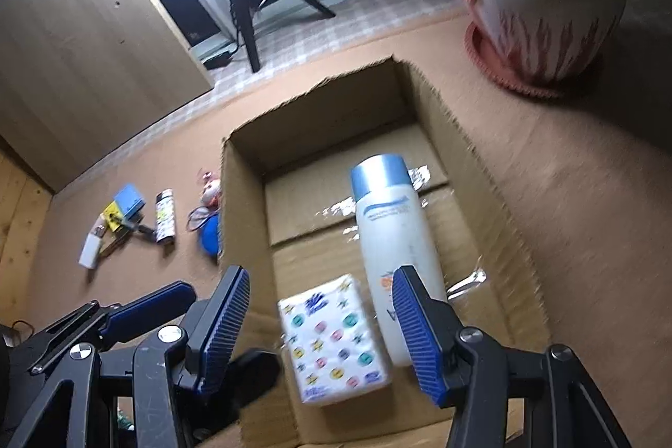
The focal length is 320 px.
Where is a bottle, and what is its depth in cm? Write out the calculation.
Position in the image: (395, 244)
Endpoints: (364, 267), (436, 249)
Apparent size = sqrt((436 - 364)^2 + (267 - 249)^2) = 74 px
Actual size: about 4.7 cm
Depth = focal length * actual size / apparent size = 320 * 4.7 / 74 = 20.3 cm
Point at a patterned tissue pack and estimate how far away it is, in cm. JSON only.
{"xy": [335, 343], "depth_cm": 17.5}
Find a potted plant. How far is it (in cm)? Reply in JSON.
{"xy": [537, 1], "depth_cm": 14.8}
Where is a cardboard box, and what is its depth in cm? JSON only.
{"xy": [240, 203], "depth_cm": 25.4}
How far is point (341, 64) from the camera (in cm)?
35.8
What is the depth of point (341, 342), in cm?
17.4
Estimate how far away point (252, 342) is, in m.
0.191
